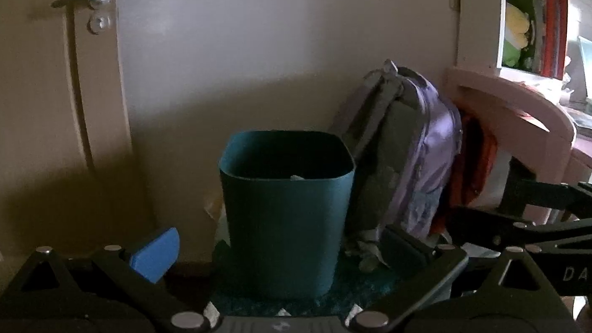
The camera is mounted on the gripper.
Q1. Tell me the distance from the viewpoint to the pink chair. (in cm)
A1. about 53 cm

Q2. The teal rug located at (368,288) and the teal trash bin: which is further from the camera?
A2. the teal rug

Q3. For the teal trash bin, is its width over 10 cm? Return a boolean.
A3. true

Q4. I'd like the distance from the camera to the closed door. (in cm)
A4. about 62 cm

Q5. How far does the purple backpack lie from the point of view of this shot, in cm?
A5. about 61 cm

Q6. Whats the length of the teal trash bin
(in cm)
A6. about 34 cm

